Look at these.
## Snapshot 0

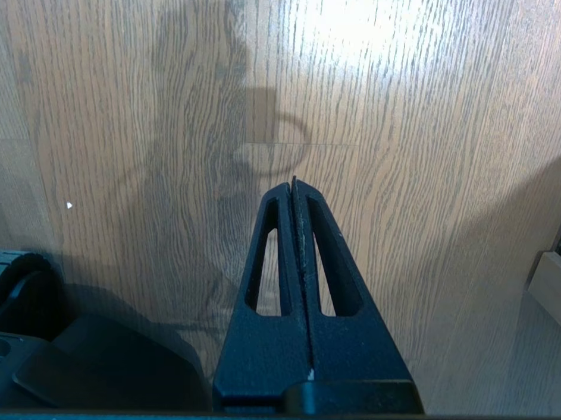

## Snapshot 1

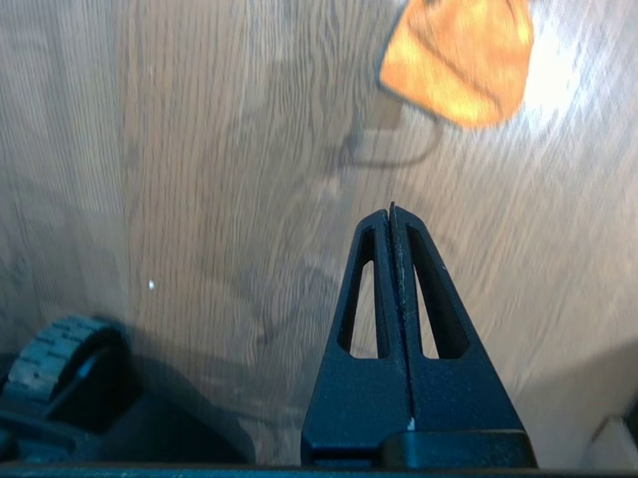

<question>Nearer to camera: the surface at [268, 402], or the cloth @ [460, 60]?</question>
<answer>cloth @ [460, 60]</answer>
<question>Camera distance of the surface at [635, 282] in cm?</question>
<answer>42.7</answer>
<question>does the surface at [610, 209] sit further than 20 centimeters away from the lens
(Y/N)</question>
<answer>Y</answer>
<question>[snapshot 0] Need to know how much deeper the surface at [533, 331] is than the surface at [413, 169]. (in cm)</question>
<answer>9.8</answer>
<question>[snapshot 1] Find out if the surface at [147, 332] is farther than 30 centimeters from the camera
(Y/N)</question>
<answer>Y</answer>
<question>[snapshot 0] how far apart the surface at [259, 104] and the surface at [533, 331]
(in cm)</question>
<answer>48.8</answer>
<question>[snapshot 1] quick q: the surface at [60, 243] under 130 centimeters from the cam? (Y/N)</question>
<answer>Y</answer>
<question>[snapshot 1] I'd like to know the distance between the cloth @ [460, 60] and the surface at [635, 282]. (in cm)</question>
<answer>30.6</answer>
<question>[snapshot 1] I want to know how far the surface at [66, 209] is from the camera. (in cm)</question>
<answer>51.9</answer>
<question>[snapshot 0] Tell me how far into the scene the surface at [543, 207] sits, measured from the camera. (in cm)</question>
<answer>46.5</answer>
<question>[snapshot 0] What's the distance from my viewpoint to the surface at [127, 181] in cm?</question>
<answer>44.9</answer>
